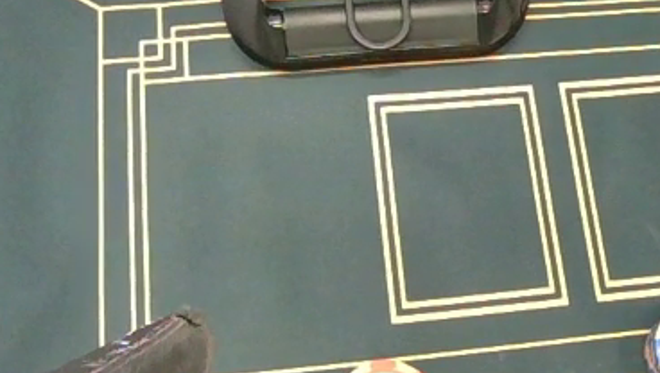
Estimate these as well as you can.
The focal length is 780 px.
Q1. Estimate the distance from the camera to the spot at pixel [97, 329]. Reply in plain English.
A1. Around 13.5 inches.

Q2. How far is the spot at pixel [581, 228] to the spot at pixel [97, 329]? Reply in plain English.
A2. About 8.5 inches.

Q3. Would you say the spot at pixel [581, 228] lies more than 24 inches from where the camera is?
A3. no

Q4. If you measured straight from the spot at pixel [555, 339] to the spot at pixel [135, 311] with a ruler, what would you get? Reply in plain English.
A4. 7.1 inches

